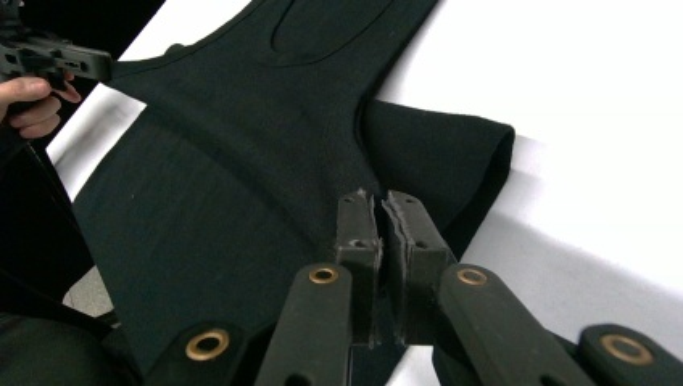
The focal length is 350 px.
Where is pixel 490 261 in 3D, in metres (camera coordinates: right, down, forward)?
(0.057, 0.026, 0.133)

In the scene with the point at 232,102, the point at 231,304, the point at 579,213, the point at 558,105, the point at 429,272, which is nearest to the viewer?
the point at 429,272

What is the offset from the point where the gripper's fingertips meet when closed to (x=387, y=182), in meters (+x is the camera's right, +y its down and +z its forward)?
(0.013, -0.011, 0.050)

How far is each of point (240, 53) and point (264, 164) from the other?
0.488 feet

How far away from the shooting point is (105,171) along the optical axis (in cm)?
35.5

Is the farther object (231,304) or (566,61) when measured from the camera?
(231,304)

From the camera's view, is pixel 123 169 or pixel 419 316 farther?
pixel 123 169

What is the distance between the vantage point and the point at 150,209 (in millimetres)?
281

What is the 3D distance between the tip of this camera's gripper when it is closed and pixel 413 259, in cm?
3.7

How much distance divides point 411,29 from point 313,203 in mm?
120

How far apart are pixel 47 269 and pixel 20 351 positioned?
3.747 ft

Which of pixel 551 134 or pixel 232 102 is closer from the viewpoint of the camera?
pixel 551 134

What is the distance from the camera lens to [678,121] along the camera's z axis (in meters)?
0.121

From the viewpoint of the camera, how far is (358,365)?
0.126 meters

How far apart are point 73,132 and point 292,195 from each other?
44.4 centimetres

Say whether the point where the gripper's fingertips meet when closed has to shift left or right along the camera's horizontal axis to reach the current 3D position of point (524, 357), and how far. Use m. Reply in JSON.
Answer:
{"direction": "right", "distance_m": 0.017}

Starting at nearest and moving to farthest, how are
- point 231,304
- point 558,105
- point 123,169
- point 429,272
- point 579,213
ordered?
point 429,272, point 579,213, point 558,105, point 231,304, point 123,169

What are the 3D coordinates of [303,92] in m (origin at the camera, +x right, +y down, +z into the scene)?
(-0.025, -0.067, 0.233)

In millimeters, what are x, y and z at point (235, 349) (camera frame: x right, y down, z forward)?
(-16, 24, 53)

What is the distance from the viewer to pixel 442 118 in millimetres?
151

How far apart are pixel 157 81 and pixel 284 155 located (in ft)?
0.732

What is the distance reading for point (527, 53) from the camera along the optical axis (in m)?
0.164

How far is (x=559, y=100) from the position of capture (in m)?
0.146

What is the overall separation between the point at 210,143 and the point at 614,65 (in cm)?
25.0

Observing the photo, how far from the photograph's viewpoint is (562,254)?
12.1cm

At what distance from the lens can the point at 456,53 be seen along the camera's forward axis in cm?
18.6

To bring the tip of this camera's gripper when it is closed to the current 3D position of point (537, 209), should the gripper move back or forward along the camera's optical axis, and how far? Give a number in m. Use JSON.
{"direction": "forward", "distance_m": 0.020}
